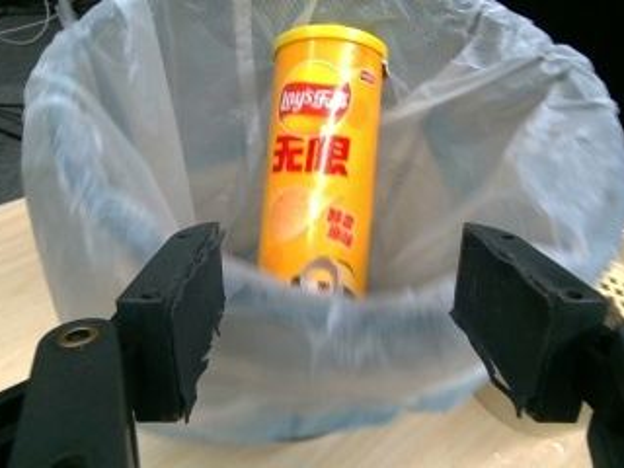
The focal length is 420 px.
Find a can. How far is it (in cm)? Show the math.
Position in the image: (322, 156)
Edge pixels: (269, 153), (374, 162)
Apparent size = √((374 - 269)² + (162 - 153)²) = 105 px
True size ≈ 6.0 cm
Distance = focal length × true size / apparent size = 420 × 6.0 / 105 = 24.0 cm
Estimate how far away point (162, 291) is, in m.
0.072
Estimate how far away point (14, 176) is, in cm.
125.6
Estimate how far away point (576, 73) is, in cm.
20.0
